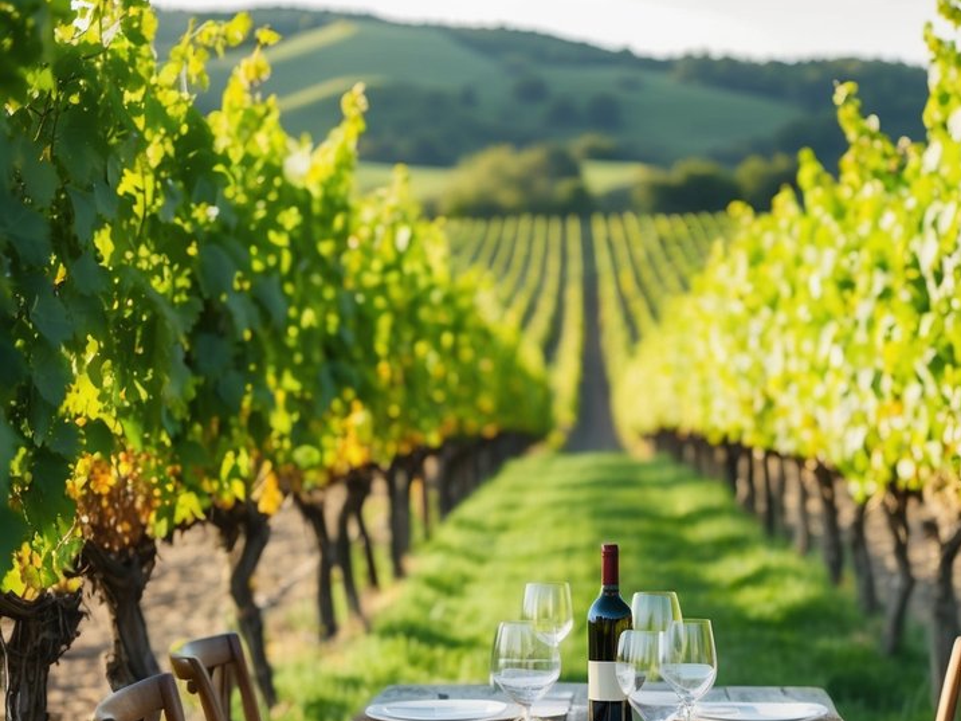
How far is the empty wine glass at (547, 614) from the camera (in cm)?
301.0
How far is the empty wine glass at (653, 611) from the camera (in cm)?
291.6
